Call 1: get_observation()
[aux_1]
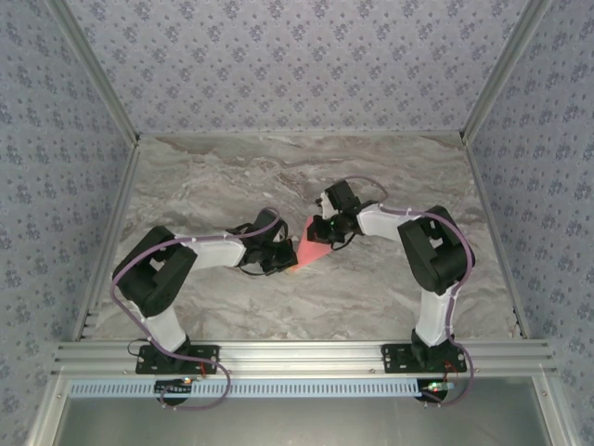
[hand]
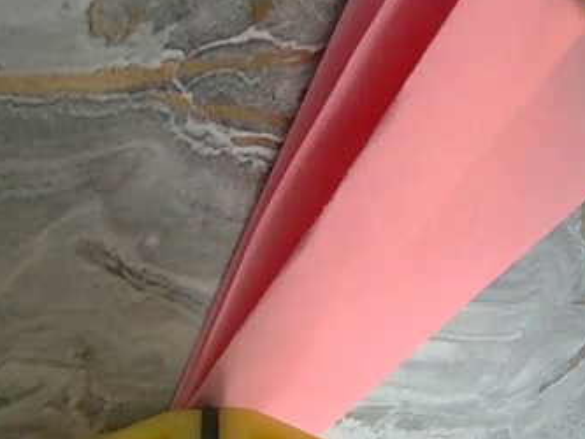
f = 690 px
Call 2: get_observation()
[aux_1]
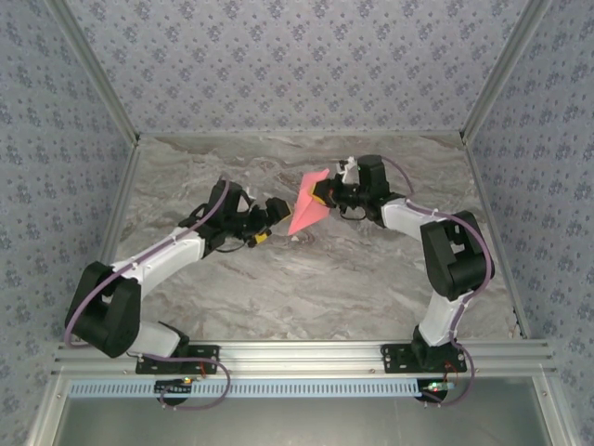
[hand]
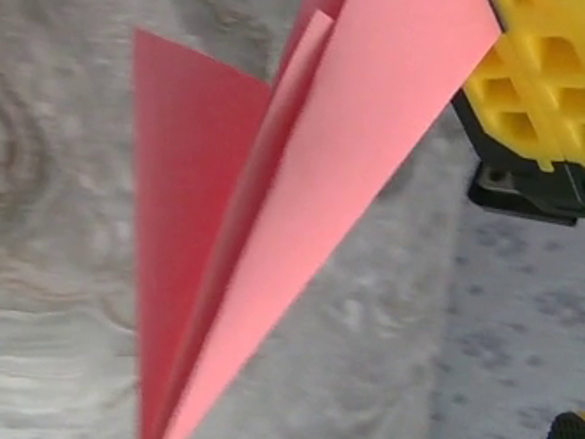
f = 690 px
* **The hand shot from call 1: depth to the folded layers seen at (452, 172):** 108 millimeters
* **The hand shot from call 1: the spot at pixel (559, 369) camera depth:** 173 millimeters
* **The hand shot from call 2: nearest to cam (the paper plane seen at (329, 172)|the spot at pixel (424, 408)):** The paper plane seen at (329, 172)
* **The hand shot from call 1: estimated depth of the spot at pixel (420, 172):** 103 millimeters
